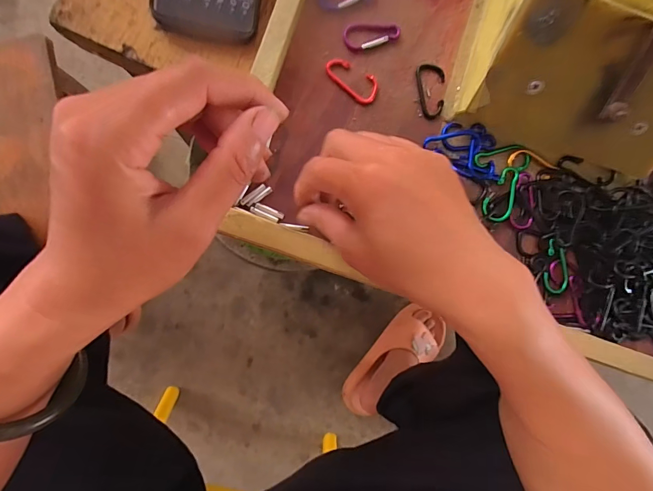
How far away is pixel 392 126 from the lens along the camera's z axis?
304mm

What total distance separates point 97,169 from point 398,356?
2.189ft

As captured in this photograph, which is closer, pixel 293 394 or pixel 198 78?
pixel 198 78

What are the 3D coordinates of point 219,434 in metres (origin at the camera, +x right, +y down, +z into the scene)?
(-0.208, 0.367, 0.764)

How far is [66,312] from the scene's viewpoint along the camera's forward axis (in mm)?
166

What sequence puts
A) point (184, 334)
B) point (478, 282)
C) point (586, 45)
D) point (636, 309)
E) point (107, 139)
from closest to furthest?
point (107, 139), point (478, 282), point (586, 45), point (636, 309), point (184, 334)

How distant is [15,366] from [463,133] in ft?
1.018

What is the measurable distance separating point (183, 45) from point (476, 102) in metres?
0.226

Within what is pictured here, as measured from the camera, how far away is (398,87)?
307 millimetres

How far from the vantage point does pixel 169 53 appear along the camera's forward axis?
0.304 m

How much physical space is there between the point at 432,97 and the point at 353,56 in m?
0.070

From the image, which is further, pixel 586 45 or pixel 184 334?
pixel 184 334

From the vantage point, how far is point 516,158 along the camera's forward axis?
0.313 metres

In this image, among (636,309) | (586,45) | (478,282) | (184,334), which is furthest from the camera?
(184,334)

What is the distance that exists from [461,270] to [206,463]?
752 mm

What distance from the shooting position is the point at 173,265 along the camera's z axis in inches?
6.63

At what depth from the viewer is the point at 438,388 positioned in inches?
19.30

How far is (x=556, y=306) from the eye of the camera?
0.314m

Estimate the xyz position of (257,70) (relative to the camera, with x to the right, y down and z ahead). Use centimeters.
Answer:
(-4.7, -12.0, 26.8)

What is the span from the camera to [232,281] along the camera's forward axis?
0.775 meters

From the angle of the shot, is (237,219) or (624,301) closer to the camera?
(237,219)

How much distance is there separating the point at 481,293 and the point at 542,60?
0.573 ft

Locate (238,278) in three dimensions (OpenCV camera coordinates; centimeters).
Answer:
(-17.3, 6.5, 77.6)
